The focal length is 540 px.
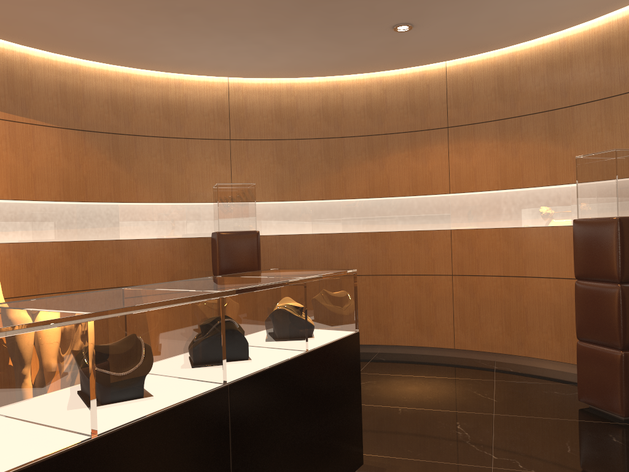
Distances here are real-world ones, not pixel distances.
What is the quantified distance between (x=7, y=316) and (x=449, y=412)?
3553 millimetres

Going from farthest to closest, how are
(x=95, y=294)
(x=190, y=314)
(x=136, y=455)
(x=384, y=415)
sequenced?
1. (x=384, y=415)
2. (x=95, y=294)
3. (x=190, y=314)
4. (x=136, y=455)

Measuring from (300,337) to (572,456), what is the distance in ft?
6.66

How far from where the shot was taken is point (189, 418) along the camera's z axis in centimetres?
197

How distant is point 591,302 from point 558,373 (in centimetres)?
146

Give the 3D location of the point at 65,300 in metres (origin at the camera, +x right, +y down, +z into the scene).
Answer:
(-0.91, 0.24, 2.00)

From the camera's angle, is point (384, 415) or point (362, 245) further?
point (362, 245)

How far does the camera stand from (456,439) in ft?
12.3

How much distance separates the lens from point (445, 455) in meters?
3.49

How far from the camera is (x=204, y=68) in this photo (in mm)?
6019

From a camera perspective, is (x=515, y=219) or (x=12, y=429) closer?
(x=12, y=429)

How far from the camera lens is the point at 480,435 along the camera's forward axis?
3810mm

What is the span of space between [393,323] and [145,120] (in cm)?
367

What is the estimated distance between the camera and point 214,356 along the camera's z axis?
6.93 ft

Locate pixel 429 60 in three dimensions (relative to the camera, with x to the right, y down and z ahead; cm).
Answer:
(126, -193, 598)

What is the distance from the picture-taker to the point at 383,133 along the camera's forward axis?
644 cm

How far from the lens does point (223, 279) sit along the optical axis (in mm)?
2789

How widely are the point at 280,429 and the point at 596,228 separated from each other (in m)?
2.98

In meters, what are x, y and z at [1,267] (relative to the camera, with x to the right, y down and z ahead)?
(-2.89, 0.29, 5.03)

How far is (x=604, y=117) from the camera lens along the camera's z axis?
498cm

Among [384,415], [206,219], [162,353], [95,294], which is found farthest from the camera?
[206,219]

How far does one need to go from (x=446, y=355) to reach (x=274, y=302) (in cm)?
425

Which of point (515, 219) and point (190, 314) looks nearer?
point (190, 314)
